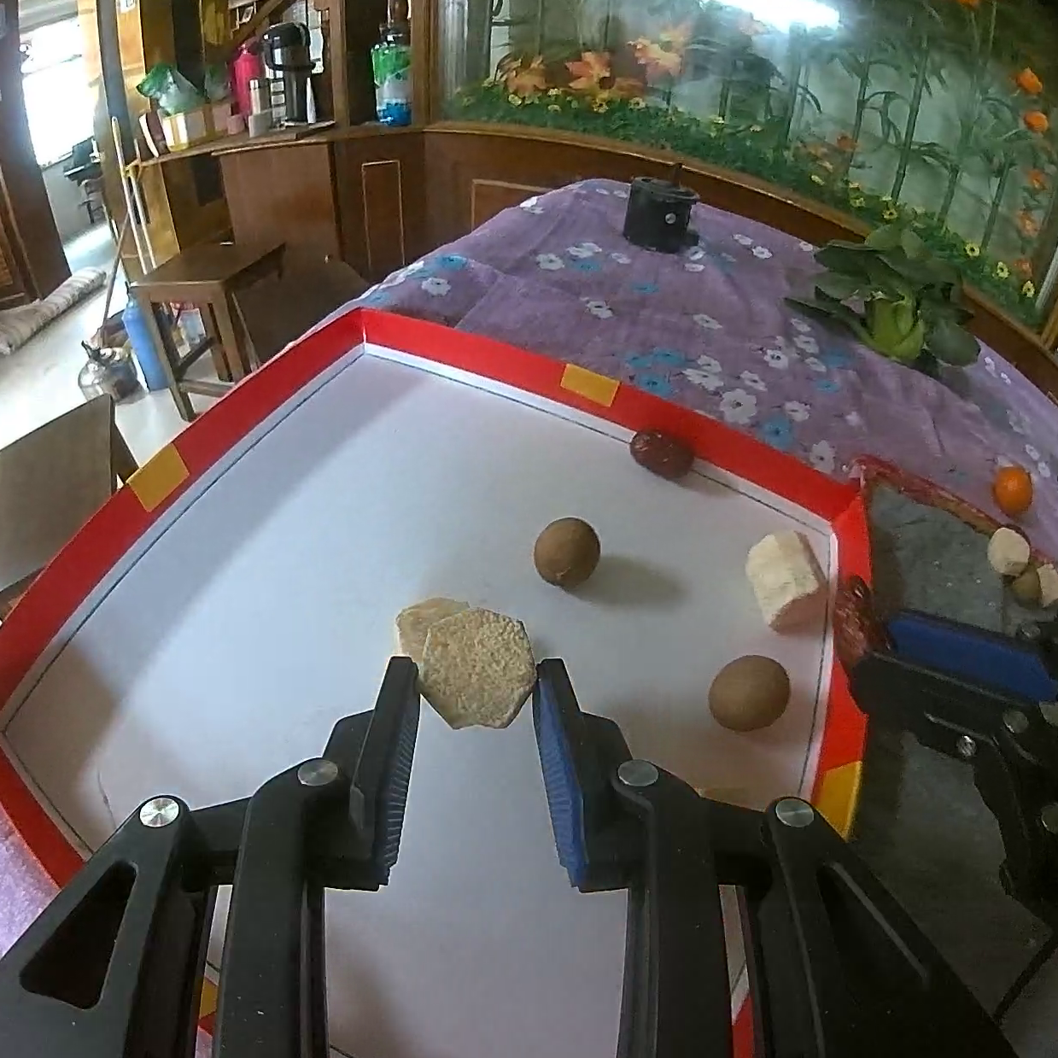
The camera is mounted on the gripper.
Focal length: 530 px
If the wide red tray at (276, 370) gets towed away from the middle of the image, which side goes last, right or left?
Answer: right
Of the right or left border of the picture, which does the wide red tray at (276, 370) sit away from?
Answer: right
